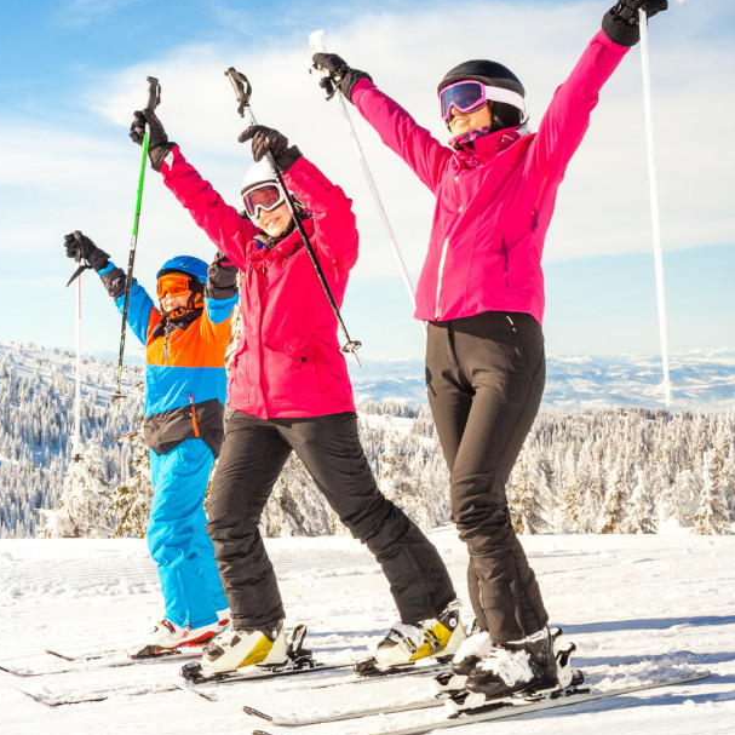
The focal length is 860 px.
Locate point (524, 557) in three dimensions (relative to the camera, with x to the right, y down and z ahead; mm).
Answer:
(659, 796, 3648)

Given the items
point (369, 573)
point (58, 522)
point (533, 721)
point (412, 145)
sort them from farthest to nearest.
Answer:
point (58, 522) → point (369, 573) → point (412, 145) → point (533, 721)

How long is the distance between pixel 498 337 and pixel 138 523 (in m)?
18.7

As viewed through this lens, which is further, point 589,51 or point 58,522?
point 58,522

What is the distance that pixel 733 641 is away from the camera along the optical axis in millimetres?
4694

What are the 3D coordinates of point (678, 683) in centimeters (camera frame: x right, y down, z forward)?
(132, 134, 373)

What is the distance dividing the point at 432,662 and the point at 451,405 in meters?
1.48

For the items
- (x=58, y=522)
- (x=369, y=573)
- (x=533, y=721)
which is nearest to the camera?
(x=533, y=721)

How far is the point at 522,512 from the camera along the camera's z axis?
34294 millimetres

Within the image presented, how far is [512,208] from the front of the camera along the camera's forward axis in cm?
363

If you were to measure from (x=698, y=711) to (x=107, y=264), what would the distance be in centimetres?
492

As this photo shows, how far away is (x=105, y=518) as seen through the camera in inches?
1096

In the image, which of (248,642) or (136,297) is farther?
(136,297)

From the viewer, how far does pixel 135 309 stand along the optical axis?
5936mm

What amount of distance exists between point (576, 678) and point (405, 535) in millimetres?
1132

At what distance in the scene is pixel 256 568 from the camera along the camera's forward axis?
4557mm

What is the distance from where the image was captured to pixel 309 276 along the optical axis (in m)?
4.47

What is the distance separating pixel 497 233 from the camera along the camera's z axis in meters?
3.61

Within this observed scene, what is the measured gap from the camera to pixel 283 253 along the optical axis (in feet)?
14.8

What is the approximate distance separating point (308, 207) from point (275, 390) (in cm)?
97

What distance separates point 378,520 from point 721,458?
83202mm

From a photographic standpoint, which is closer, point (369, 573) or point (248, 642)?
point (248, 642)

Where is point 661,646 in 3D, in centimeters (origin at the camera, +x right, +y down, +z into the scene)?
(156, 148, 465)
